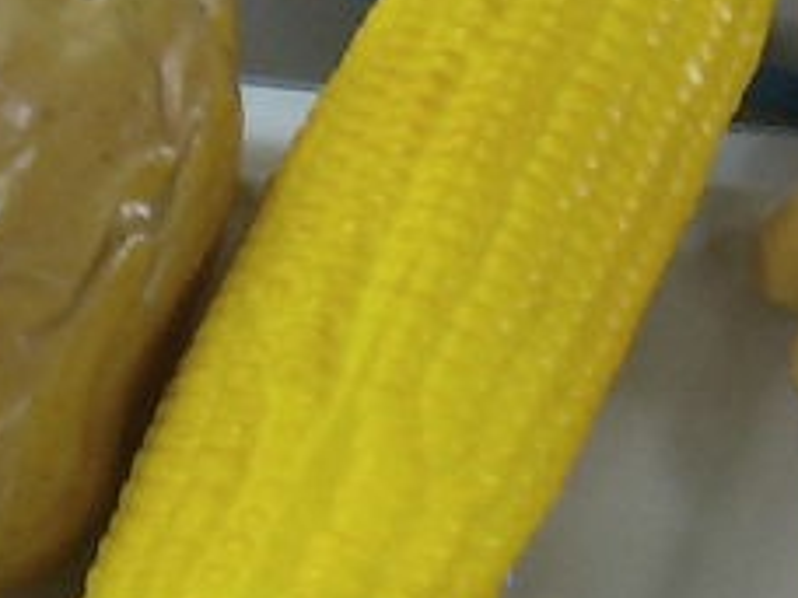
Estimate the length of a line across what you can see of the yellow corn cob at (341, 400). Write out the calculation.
Actual size ~ 4.5 cm
Endpoints: (199, 329), (550, 504)
Size in the image = sqrt((550 - 199)**2 + (504 - 329)**2) = 392 px
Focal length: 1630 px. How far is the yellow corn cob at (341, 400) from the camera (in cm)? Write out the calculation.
Depth = focal length * actual size / size in the image = 1630 * 4.5 / 392 = 18.7 cm
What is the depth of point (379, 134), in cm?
19.6
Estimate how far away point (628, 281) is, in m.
0.198
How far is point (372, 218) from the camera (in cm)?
19.0
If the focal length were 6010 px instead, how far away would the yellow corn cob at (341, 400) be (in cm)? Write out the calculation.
Depth = focal length * actual size / size in the image = 6010 * 4.5 / 392 = 69.0 cm
